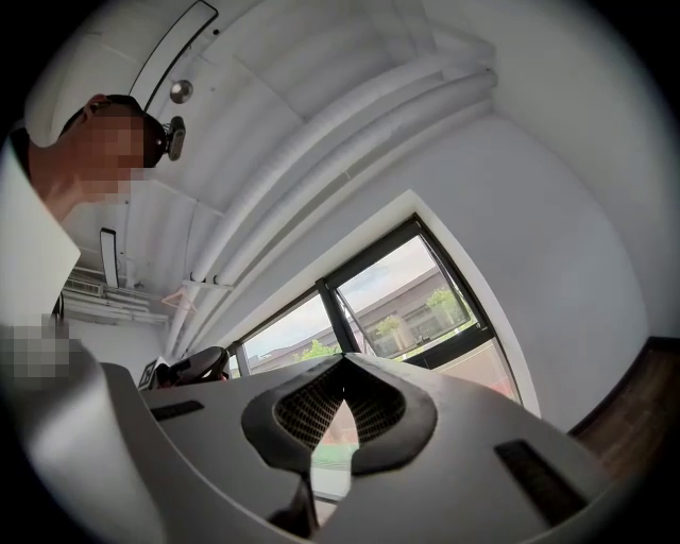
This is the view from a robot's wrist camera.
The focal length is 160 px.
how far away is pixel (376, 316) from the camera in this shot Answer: 111.5 centimeters.
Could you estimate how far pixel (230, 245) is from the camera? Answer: 93.6 centimeters.
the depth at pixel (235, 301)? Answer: 138.6 centimeters.
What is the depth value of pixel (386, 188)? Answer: 81.6 centimeters.
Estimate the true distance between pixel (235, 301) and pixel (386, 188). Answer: 159.0 centimeters.
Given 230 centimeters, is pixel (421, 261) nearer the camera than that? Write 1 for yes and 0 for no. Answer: 1
